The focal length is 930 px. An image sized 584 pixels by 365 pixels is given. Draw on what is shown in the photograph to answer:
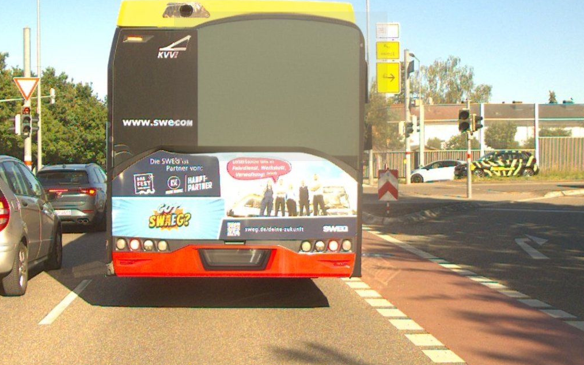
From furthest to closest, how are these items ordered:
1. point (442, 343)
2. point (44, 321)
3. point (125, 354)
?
point (44, 321)
point (442, 343)
point (125, 354)

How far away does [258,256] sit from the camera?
9152mm

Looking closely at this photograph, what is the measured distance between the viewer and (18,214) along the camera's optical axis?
407 inches

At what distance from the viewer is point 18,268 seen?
10355 mm

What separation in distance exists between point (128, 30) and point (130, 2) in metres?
0.29

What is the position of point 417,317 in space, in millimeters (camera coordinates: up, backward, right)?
(-1281, -9369, 1242)

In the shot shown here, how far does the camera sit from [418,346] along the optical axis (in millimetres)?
7859

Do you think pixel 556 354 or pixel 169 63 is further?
pixel 169 63

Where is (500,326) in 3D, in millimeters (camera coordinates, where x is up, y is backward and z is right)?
(-1289, -8922, 1958)

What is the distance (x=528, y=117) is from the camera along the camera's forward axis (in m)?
66.6

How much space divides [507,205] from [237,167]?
2129 cm

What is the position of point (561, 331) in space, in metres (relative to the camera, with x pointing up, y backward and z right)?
(-1.31, -8.74, 2.48)

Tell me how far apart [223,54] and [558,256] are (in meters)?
8.74

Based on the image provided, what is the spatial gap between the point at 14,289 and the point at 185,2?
150 inches

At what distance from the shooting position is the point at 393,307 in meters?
9.95

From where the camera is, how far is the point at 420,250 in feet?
53.4

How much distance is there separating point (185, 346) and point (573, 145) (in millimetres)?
62895

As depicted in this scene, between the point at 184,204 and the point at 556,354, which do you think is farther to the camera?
the point at 184,204

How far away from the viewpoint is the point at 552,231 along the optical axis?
20.4m

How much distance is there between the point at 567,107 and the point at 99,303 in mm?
61462

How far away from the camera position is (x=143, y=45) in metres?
8.94

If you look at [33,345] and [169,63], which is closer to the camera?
[33,345]

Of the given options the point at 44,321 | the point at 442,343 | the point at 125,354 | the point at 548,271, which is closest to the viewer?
the point at 125,354
